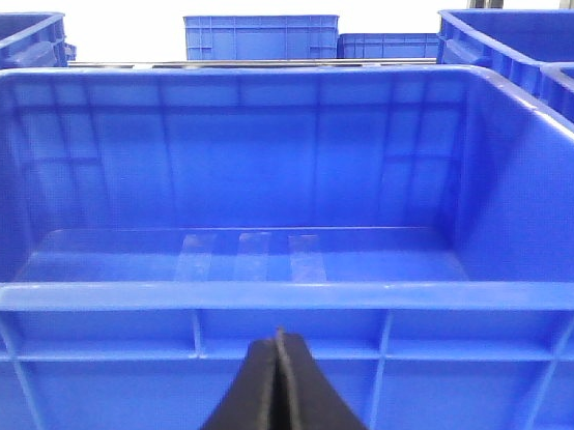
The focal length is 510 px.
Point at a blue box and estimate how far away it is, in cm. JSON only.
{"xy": [213, 36], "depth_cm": 139.1}
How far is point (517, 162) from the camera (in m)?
0.369
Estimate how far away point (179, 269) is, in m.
0.463
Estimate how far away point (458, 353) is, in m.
0.187
